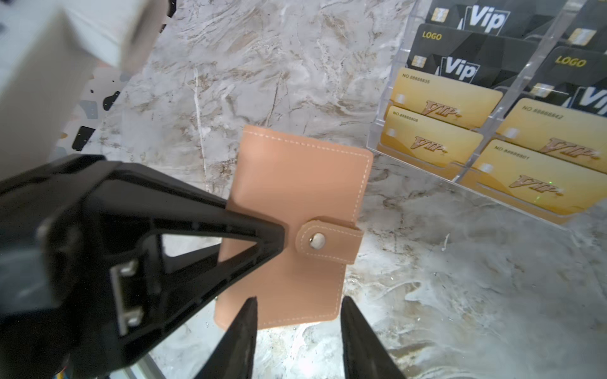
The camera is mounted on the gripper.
1. Please report the distance between the lens and the tabletop at (x=460, y=279).
~20.7 centimeters
2. what is distance of the point at (x=284, y=57) to the camera
~33.9 centimeters
3. Check which of the card holder at (x=295, y=183) and the point at (x=222, y=107) is farther from the camera.
The point at (x=222, y=107)
4. is the point at (x=486, y=102) nearer to camera compared to the point at (x=140, y=204)
Answer yes or no.
No
5. For this image, determine the depth of the point at (x=469, y=154).
~20.4 centimeters
